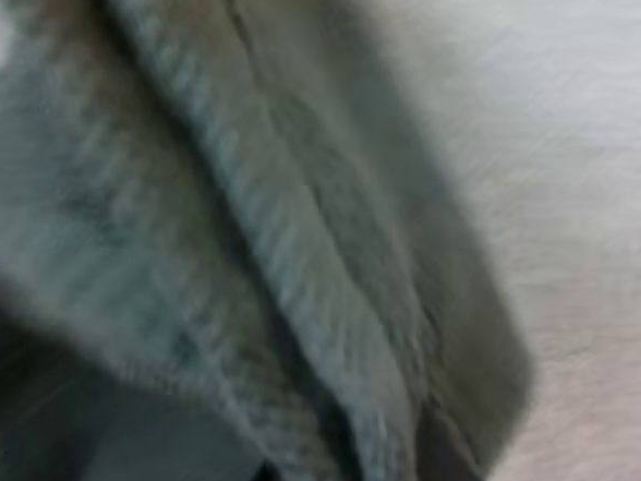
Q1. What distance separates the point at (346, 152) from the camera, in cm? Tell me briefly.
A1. The range from the camera to the point at (346, 152) is 13.8 centimetres.

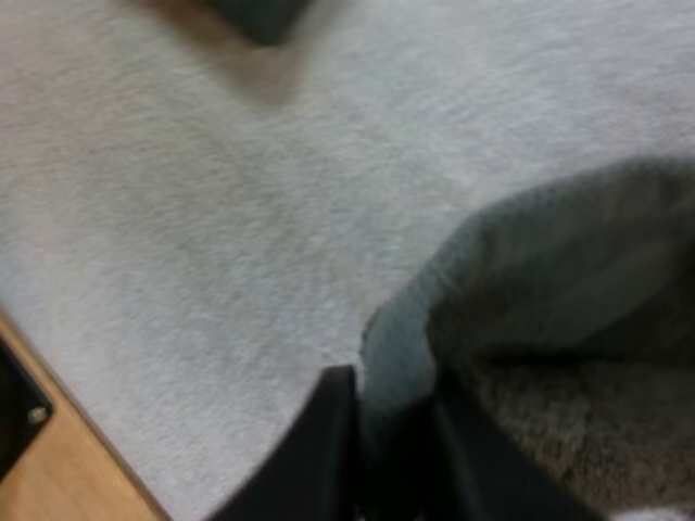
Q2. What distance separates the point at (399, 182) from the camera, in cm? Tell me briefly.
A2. The range from the camera to the point at (399, 182) is 28.9 centimetres.

